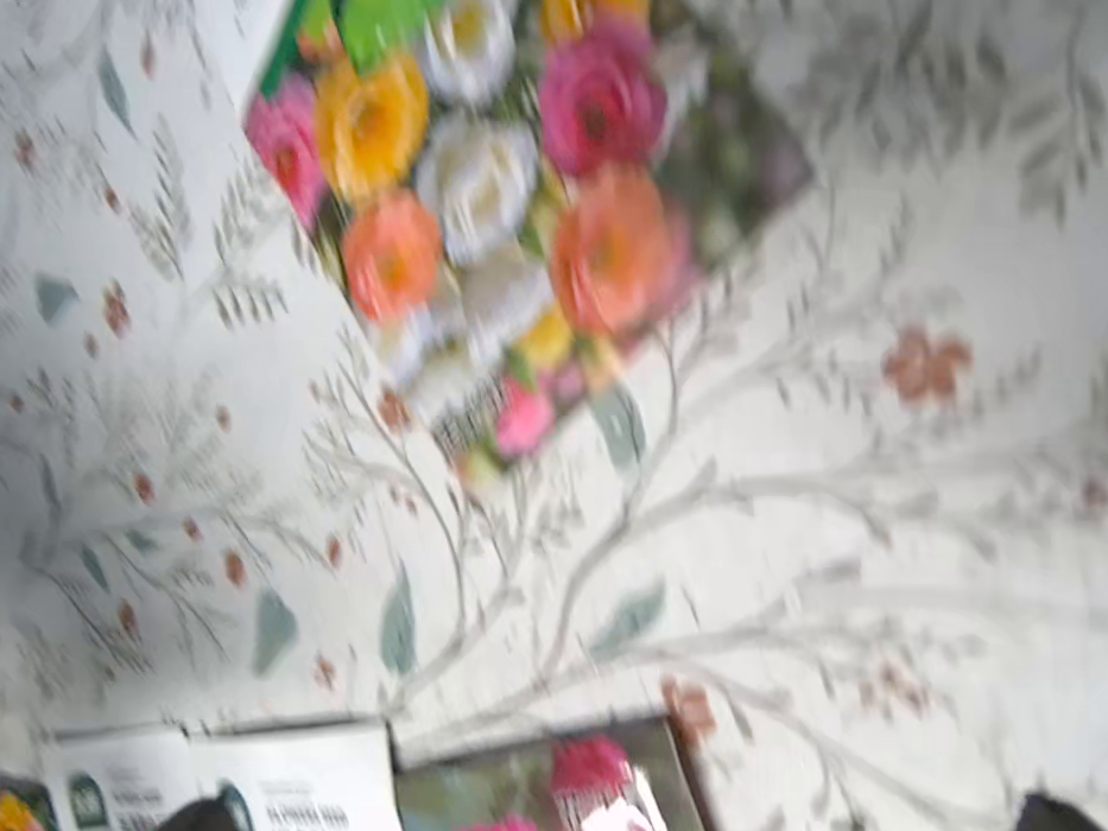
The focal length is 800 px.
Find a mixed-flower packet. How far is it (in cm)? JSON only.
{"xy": [524, 181], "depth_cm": 18.8}
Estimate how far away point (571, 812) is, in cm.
19.4
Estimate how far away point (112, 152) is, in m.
0.278
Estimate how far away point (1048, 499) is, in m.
0.137
